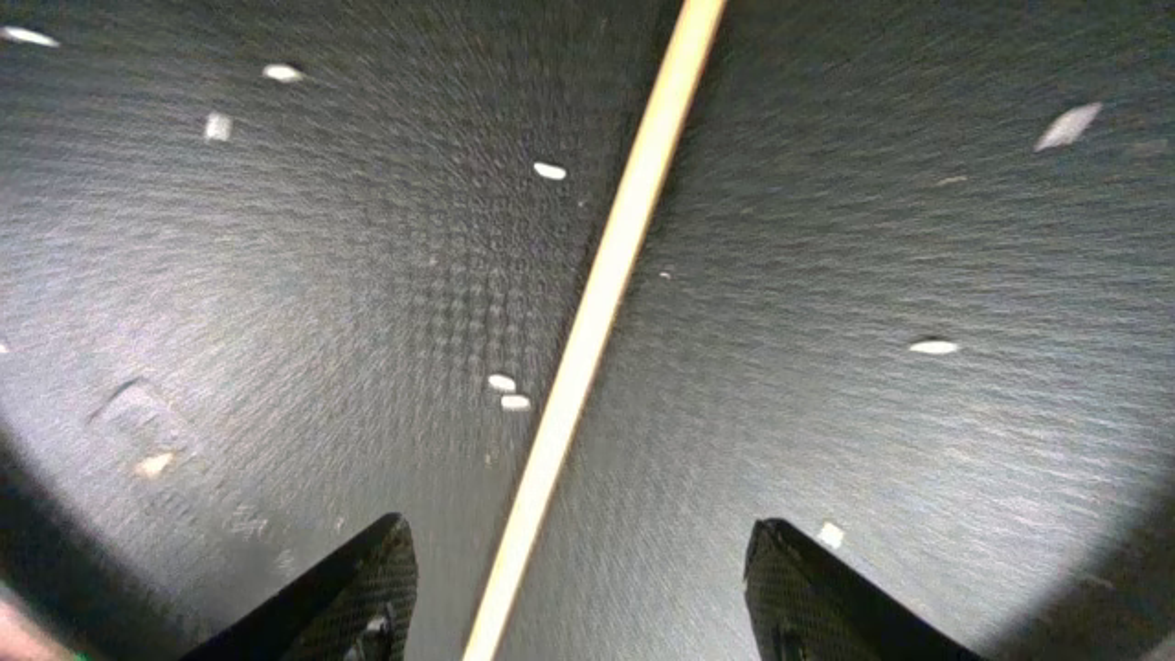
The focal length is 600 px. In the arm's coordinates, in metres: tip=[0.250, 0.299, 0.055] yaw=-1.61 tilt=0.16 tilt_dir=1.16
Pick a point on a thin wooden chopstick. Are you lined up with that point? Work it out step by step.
Thin wooden chopstick: at (597, 331)
Spot straight below the gripper: (619, 386)
Offset right in the picture ≈ -0.006 m
Offset up in the picture ≈ 0.015 m
Picture right, in the arm's axes = (cos(yaw), sin(yaw)) = (cos(-1.61), sin(-1.61)) = (-0.039, -0.999)
Picture up, in the arm's axes = (-sin(yaw), cos(yaw)) = (0.999, -0.039)
Move = offset right × picture right + offset up × picture up = -0.006 × (-0.039, -0.999) + 0.015 × (0.999, -0.039) = (0.015, 0.005) m
Goal = tip + move = (0.250, 0.299) + (0.015, 0.005) = (0.265, 0.304) m
Distance to move = √(0.015² + 0.005²) = 0.016 m
Lined up (within 0.02 m)? 0.016 < 0.02, so yes
